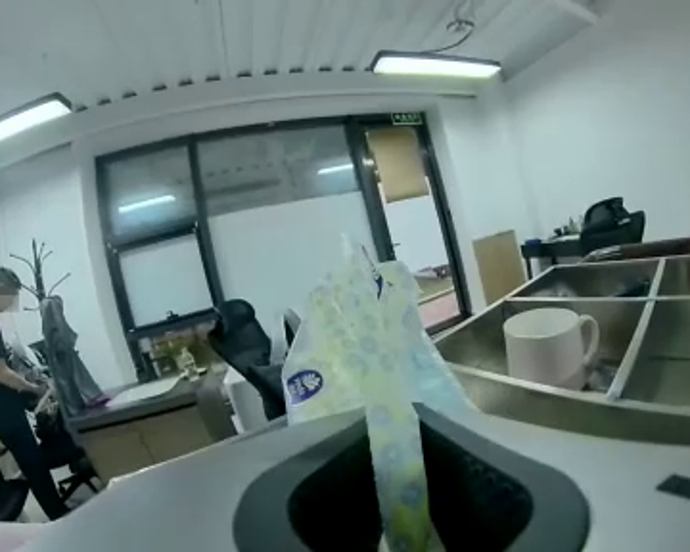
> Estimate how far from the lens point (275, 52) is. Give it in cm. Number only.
226.5
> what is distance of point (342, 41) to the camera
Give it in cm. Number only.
226.7
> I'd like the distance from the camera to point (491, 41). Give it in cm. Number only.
235.8
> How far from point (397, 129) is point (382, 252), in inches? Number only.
66.1
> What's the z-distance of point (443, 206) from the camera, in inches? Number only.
144.3
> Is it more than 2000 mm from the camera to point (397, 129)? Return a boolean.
true
